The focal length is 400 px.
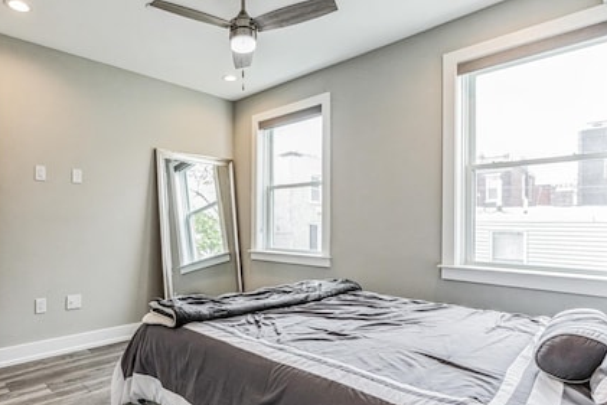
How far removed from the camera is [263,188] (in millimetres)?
4544

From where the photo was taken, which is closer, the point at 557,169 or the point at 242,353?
the point at 242,353

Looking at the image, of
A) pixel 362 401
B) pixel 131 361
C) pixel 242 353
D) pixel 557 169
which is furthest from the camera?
pixel 557 169

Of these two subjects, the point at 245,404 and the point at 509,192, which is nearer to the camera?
the point at 245,404

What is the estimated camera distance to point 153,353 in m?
1.75

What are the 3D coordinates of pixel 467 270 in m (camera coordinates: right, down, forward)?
(1.11, 0.48, 3.00)

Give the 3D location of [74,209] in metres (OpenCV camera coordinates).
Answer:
(-2.07, 0.06, 3.32)

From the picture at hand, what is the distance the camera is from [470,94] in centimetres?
318

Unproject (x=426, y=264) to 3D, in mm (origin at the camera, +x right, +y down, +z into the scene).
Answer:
(899, 479, 3219)

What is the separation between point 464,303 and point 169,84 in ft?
11.2

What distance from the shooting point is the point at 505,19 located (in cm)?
296

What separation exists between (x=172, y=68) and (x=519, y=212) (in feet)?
10.3

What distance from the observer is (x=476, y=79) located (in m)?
3.16

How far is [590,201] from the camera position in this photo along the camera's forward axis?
8.93 feet

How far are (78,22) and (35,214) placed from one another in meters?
1.57

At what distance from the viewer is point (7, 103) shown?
9.59ft

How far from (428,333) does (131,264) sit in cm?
293

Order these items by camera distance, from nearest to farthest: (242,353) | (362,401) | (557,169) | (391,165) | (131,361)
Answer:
(362,401) < (242,353) < (131,361) < (557,169) < (391,165)

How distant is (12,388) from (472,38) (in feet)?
13.3

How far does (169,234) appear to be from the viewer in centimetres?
397

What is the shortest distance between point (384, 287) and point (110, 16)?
2.98 m

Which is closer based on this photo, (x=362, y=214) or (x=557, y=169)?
(x=557, y=169)

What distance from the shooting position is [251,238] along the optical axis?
453 centimetres
